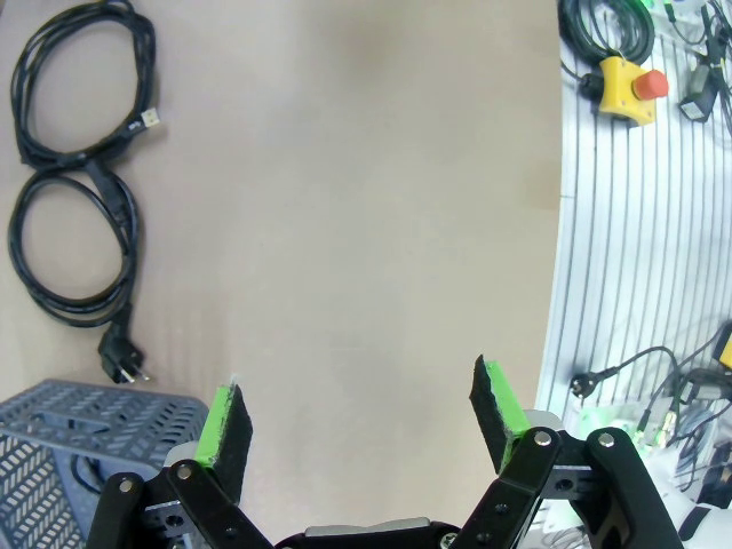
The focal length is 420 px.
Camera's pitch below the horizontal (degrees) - 81°
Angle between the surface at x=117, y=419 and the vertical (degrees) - 3°
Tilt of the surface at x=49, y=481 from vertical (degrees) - 2°
